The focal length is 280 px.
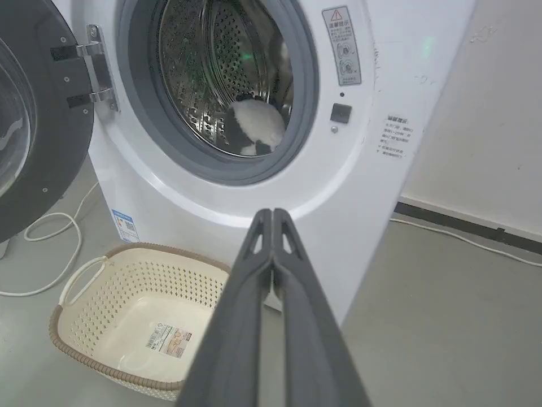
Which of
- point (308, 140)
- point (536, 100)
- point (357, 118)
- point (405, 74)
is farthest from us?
point (536, 100)

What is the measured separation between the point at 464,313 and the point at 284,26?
0.75m

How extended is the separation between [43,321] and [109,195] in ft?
1.03

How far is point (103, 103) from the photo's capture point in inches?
19.47

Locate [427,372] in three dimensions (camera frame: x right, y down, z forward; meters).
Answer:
(0.324, 0.349, 0.565)

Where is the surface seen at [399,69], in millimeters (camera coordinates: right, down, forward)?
(130, -136, 278)

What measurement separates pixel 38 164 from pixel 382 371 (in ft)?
2.43

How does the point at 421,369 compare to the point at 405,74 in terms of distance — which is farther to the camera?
the point at 421,369

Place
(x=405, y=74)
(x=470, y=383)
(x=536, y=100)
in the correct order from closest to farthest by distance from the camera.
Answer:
(x=405, y=74)
(x=470, y=383)
(x=536, y=100)

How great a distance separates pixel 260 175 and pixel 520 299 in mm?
782

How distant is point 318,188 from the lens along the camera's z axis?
414mm

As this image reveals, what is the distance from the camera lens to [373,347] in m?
0.60

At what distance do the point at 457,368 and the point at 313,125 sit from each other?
0.60 m

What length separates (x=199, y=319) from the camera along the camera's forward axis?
613mm

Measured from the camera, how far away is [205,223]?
54.9cm

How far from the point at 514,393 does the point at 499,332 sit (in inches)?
5.50

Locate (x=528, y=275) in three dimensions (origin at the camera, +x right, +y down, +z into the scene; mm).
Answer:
(735, 206, 774)

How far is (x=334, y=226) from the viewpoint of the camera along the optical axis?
420mm

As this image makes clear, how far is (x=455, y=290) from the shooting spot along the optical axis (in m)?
0.73

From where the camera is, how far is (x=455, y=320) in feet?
2.16

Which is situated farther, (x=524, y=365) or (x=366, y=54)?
(x=524, y=365)

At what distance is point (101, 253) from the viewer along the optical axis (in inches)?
29.36

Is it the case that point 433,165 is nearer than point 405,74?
No
